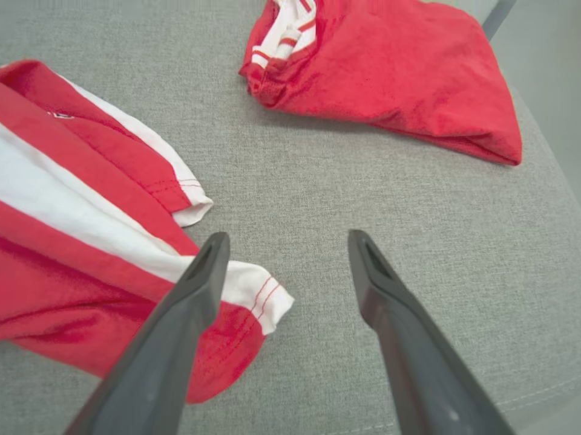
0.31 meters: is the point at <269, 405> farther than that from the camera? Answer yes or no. No
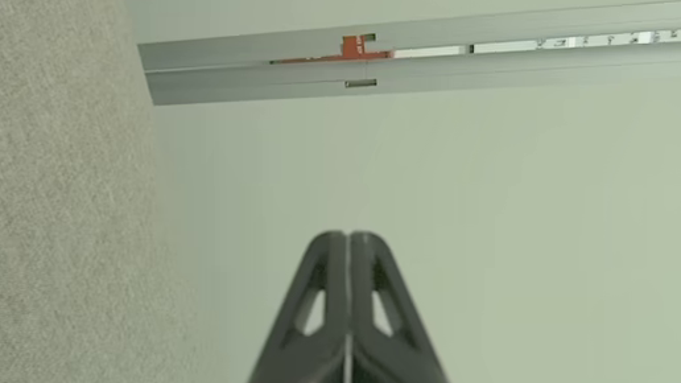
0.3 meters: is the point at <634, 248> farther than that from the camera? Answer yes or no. Yes
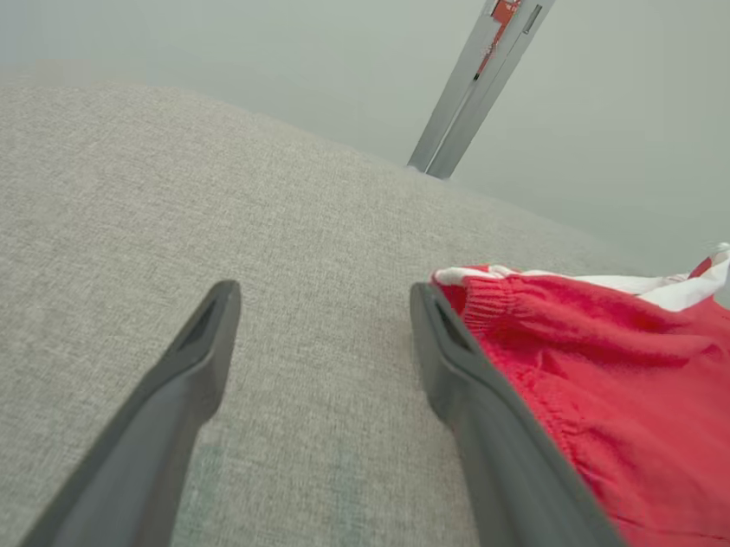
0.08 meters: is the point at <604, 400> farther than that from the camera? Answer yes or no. Yes
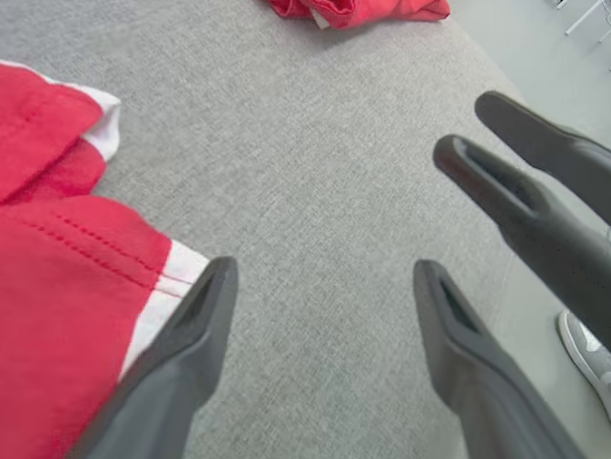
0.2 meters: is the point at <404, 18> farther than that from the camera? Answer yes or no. Yes
